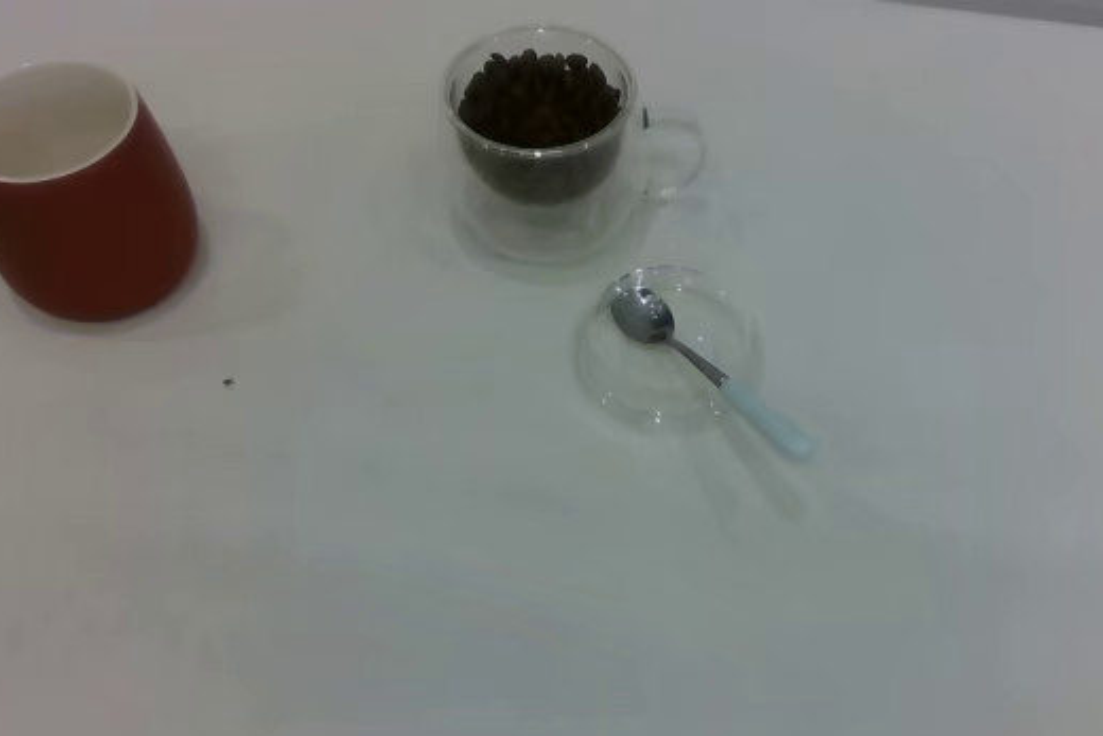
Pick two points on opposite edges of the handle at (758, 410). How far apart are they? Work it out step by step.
True span ~ 5.3 cm
Endpoints: (726, 380), (810, 458)
Span in the image = sqrt((810 - 726)**2 + (458 - 380)**2) = 115 px
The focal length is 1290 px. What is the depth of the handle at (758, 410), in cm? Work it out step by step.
Depth = focal length * true span / span in the image = 1290 * 5.3 / 115 = 59.5 cm
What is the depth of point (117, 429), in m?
0.564
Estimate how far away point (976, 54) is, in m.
0.700
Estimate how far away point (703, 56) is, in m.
0.695
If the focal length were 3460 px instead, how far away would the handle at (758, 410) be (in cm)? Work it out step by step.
Depth = focal length * true span / span in the image = 3460 * 5.3 / 115 = 159.5 cm
